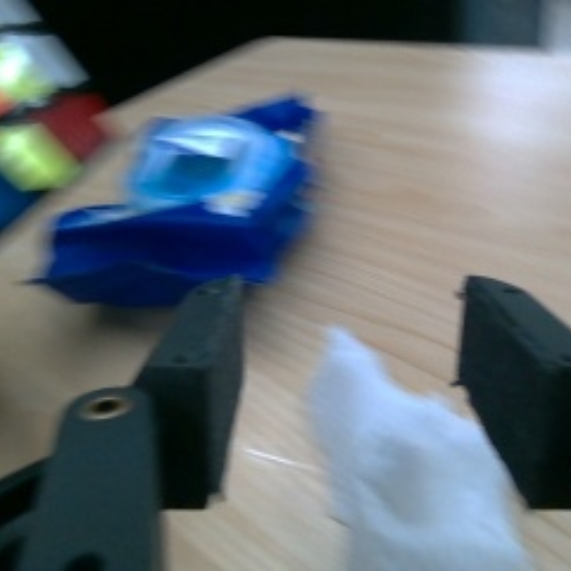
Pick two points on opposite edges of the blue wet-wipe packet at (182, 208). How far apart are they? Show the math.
Physical span ≈ 11.8 cm
Edge pixels: (54, 232), (304, 186)
Span in pixels = √((304 − 54)² + (232 − 186)²) = 254 px
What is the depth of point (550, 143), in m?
0.32
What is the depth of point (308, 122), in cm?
31.9
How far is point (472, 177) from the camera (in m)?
0.31
